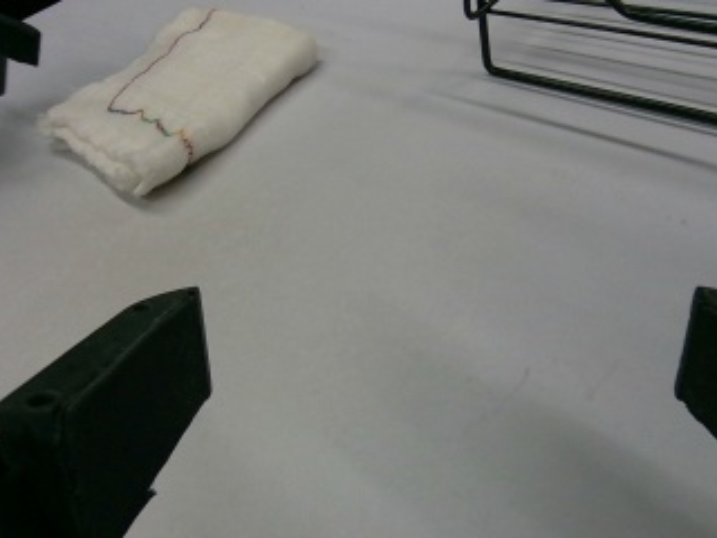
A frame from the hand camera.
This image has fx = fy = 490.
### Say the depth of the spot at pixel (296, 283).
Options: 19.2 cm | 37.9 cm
19.2 cm

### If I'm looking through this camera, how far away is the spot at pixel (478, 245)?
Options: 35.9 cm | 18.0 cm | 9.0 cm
18.0 cm

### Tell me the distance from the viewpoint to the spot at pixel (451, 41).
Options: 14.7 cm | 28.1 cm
28.1 cm

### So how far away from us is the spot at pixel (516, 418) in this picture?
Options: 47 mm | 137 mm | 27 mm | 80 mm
137 mm

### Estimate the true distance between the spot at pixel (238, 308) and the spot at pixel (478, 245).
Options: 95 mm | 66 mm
95 mm

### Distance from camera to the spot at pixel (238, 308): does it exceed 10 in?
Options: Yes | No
No

